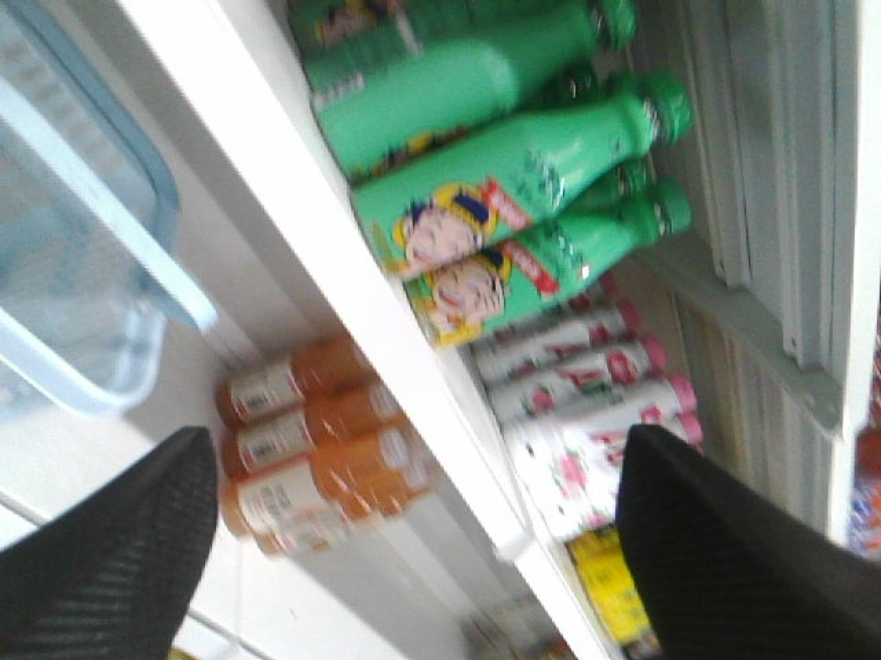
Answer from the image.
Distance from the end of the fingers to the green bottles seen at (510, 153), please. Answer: 30.3 centimetres
